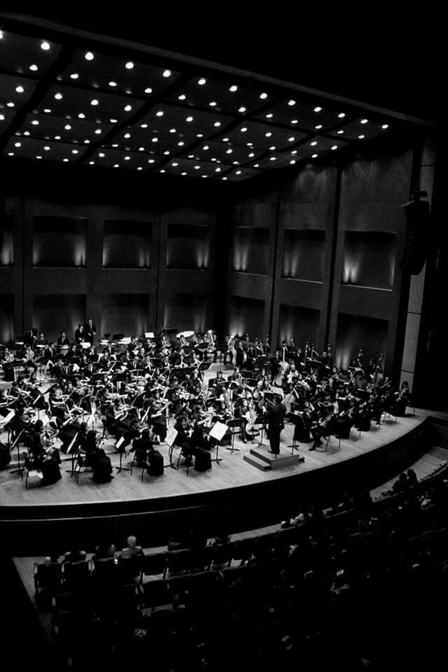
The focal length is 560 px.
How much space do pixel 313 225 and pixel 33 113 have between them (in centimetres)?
1043

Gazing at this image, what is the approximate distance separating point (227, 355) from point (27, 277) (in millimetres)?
8144

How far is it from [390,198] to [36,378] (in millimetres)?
12079

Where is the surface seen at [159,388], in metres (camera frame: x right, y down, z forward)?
(-1.63, 1.31, 14.05)

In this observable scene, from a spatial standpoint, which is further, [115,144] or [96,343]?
[96,343]

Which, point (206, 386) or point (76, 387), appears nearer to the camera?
point (76, 387)

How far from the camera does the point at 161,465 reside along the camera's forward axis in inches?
414

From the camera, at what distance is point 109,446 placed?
1207 centimetres

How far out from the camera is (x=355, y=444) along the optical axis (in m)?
13.0

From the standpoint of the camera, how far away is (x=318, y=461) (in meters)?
11.9

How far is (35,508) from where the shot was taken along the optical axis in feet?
29.2

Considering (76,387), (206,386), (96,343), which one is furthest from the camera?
(96,343)

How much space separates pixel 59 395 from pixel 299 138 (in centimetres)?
1081

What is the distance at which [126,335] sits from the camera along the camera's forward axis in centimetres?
2414

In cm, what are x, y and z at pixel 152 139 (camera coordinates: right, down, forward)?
(-219, -605, 1725)

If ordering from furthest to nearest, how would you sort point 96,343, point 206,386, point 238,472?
point 96,343
point 206,386
point 238,472

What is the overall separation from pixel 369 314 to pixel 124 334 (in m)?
10.6

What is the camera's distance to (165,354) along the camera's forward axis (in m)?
17.8

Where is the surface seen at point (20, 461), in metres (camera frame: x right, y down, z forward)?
(-3.95, 2.44, 10.88)

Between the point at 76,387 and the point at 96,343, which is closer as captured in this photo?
the point at 76,387

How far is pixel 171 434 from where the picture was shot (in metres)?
13.0

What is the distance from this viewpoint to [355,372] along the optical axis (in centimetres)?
1780

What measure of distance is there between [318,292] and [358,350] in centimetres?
258
